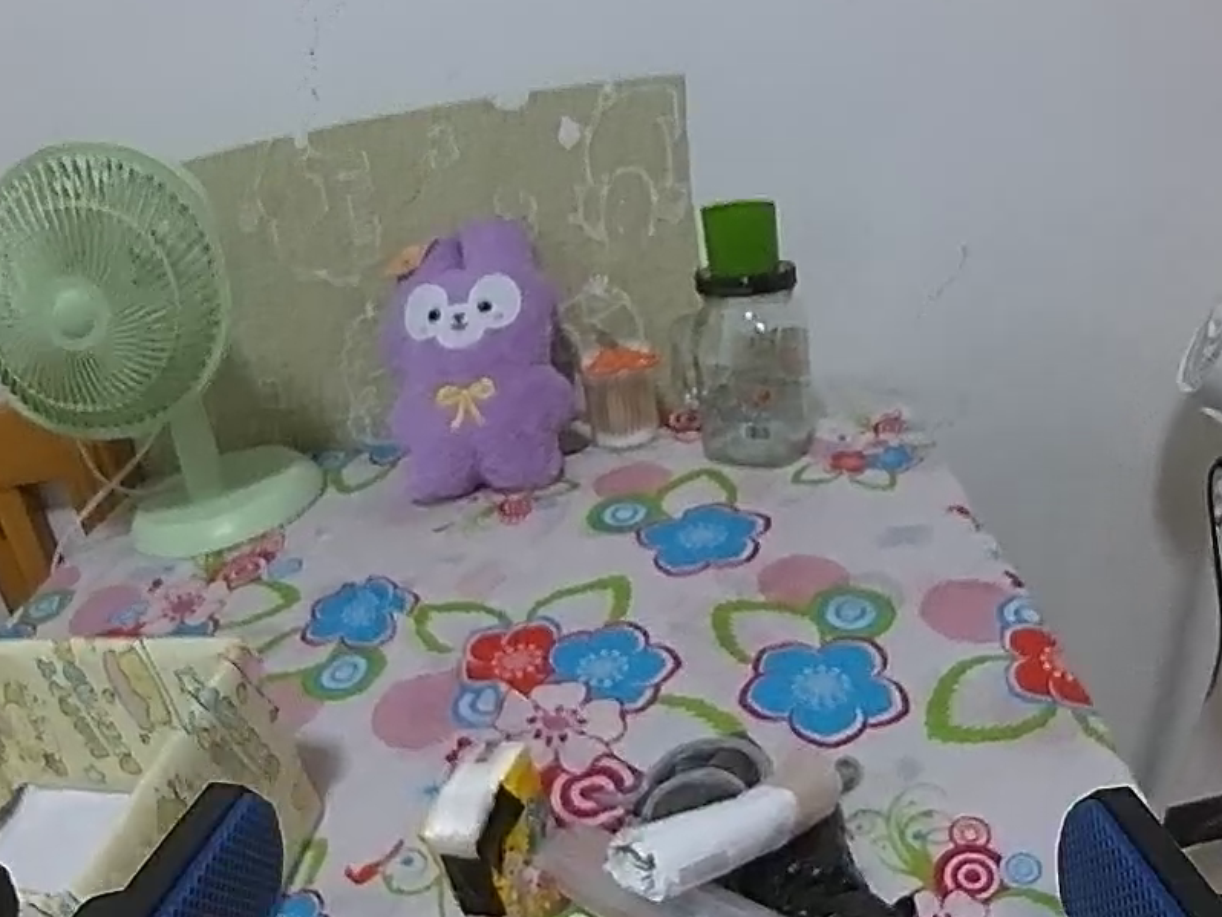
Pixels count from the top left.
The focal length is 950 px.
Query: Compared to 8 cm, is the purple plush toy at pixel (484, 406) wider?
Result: Yes.
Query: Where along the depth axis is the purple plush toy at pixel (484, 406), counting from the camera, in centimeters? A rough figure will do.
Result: Approximately 67 cm.
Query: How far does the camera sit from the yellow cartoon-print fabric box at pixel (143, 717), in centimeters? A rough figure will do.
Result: Approximately 37 cm.
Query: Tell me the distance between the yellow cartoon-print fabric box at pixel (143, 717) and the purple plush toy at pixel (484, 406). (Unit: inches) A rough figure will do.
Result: Approximately 14 in.
